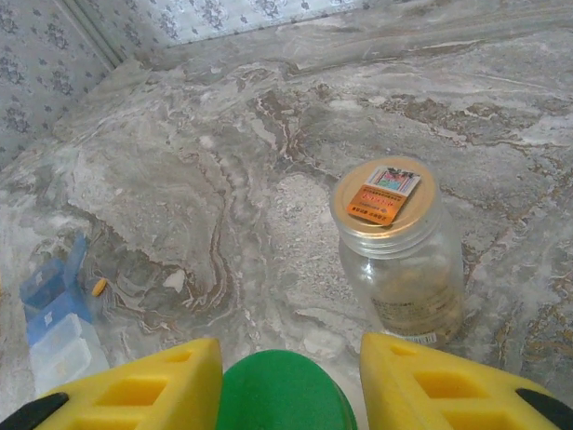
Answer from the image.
farther object (the orange sticker seen at column 378, row 205 | the surface at column 289, row 203): surface at column 289, row 203
the small orange pill seen at column 99, row 287 camera distance (cm): 30.8
the surface at column 527, row 93 z distance from camera (cm): 26.6
measured depth of the surface at column 483, row 214 (cm): 21.8
camera depth of the surface at column 124, row 221 (cm): 36.5
foreground pick, the surface at column 465, row 338 vs the surface at column 42, row 293: surface at column 465, row 338
Distance (the small orange pill seen at column 99, row 287, the orange sticker seen at column 378, row 205) (cm): 27.1
